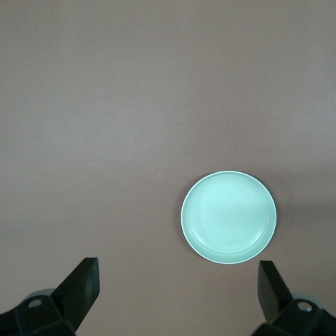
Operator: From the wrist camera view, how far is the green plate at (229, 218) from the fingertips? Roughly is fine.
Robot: Roughly 43 centimeters.
